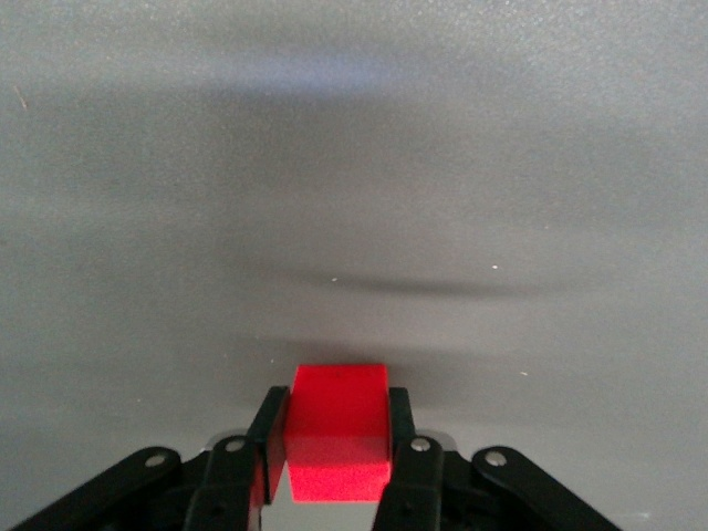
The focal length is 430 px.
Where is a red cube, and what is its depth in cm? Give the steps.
Location: (337, 431)
Opposite edges: (337, 365), (337, 502)
Size in the image = 502 - 365 = 137 px
Actual size ≈ 4.7 cm
Distance = focal length · actual size / size in the image = 430 · 4.7 / 137 = 14.8 cm
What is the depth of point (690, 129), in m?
0.125
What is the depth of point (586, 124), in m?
0.124
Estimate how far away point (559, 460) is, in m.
0.182
